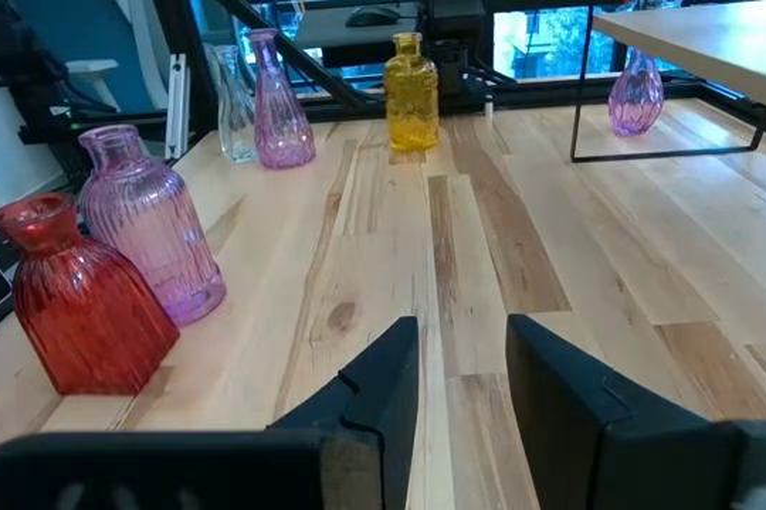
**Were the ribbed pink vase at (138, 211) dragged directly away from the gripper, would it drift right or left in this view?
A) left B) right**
A)

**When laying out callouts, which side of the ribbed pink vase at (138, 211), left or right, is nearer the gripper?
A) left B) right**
B)

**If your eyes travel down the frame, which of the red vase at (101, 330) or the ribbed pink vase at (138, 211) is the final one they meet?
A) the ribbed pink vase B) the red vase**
B)

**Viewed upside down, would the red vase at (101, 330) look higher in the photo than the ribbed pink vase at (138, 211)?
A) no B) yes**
B)

